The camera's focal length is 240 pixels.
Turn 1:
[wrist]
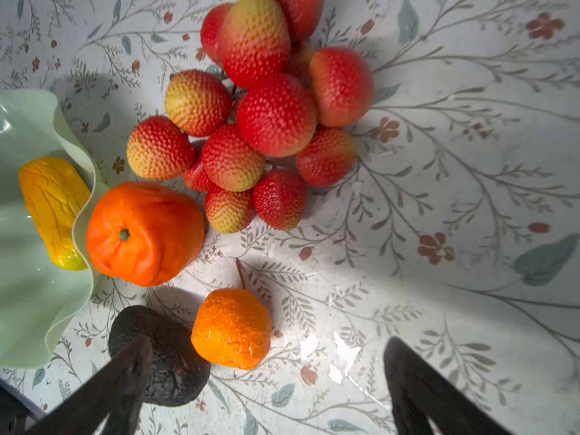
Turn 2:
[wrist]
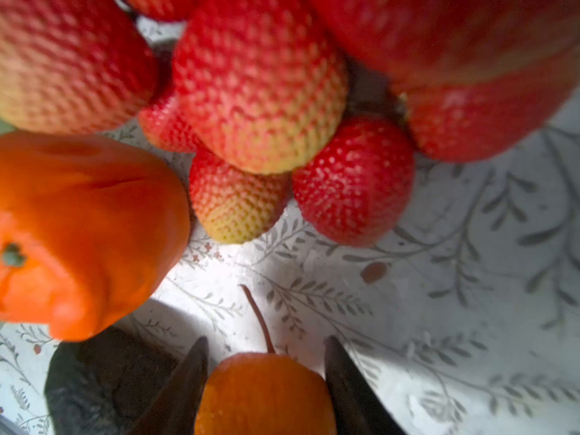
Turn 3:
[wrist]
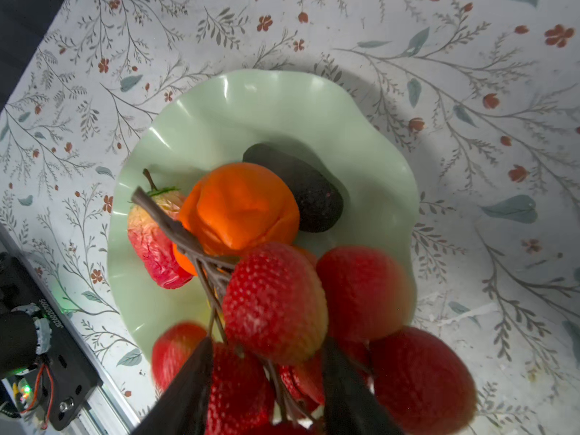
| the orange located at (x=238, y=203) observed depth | 13.5 cm |
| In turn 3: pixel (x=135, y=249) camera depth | 18.0 cm |
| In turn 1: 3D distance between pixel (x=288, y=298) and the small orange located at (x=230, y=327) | 5.1 cm |
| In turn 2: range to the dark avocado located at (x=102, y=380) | 10.6 cm |
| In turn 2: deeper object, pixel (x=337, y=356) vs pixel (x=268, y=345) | pixel (x=268, y=345) |
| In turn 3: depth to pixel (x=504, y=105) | 19.9 cm |
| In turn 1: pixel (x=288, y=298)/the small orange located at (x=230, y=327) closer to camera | the small orange located at (x=230, y=327) |
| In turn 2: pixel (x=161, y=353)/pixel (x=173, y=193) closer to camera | pixel (x=173, y=193) |
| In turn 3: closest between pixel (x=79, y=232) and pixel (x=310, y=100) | pixel (x=310, y=100) |
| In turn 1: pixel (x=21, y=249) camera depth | 24.6 cm |
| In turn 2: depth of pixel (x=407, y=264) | 10.0 cm |
